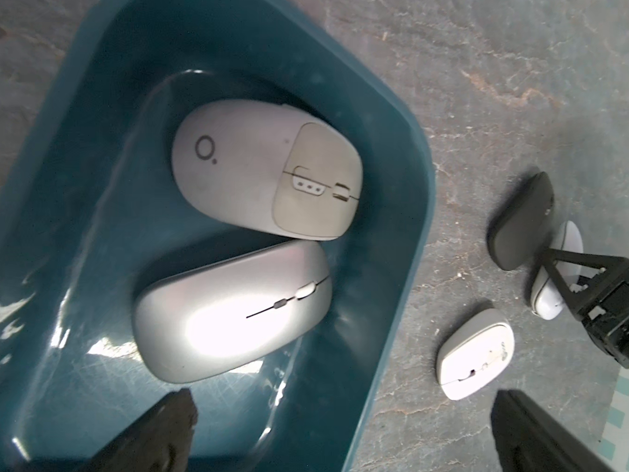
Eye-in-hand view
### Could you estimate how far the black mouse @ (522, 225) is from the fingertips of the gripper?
11.3 inches

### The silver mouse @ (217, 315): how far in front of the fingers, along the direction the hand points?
2.5 inches

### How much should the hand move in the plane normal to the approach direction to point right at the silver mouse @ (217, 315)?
left by 2.5 inches / down by 0.8 inches

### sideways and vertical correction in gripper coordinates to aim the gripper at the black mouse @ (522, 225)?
right by 7.2 inches / down by 1.8 inches

